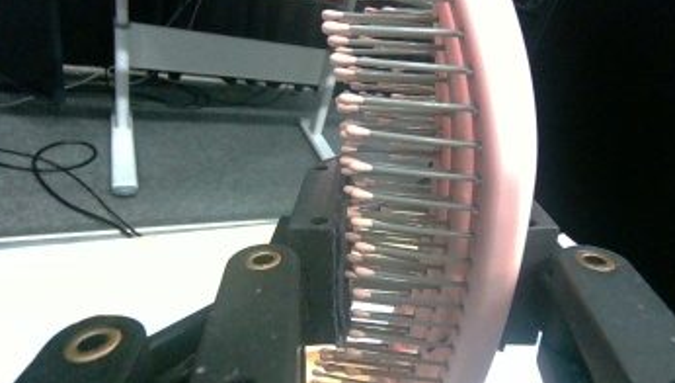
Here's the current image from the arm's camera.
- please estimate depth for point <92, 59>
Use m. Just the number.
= 1.683
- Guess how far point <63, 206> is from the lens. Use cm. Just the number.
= 122.0
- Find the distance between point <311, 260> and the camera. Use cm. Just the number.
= 8.1
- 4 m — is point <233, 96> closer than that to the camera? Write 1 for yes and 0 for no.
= 1
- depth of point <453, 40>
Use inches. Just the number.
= 2.8
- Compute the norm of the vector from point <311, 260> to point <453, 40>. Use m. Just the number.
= 0.047
